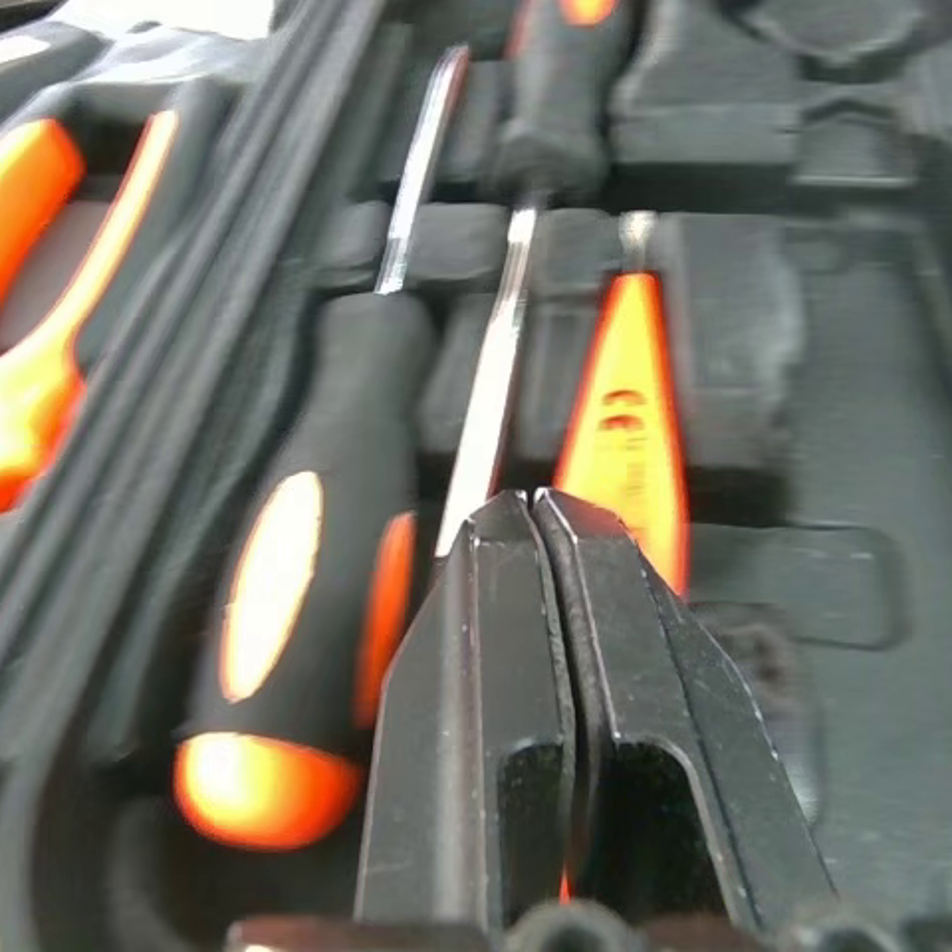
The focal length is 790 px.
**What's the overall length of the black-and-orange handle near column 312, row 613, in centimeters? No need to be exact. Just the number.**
8

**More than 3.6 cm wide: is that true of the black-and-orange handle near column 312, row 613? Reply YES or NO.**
NO

